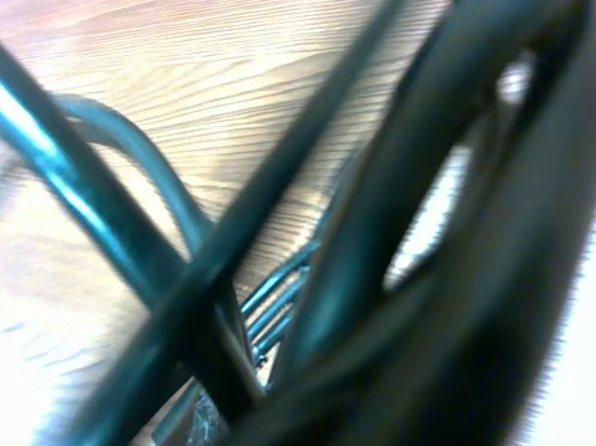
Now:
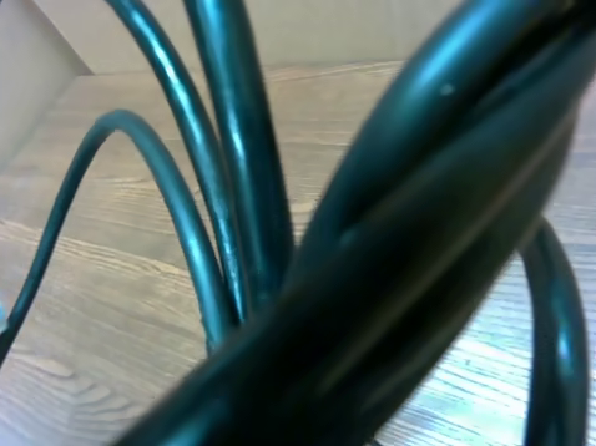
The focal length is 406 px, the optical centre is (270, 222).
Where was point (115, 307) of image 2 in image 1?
[45, 242]
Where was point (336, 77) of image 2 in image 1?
out of view
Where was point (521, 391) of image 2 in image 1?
[586, 265]
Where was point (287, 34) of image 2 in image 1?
out of view
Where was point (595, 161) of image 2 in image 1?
out of view
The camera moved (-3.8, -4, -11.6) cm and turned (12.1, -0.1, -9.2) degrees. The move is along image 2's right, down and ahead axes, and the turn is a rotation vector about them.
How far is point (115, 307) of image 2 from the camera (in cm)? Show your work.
In image 1: (45, 242)
Lens distortion: small
Without the rotation = (45, 242) rotated by (-12.1, 0.1, 9.2) degrees = (33, 292)
Shift in x = 33 - 115 = -82 px
Pixels from centre = 33 - 270 = -237 px
Depth = (focal length * move right - pixels from centre * move ahead) / shift = (406 * (-3.8) - (-237) * (-11.6)) / (-82) = (-1542.8 - 2749.2) / (-82) = -4292 / (-82) = 52.3 cm
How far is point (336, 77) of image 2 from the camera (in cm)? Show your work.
In image 1: out of view, so can't triangulate
Estimated depth ~ 60.6 cm
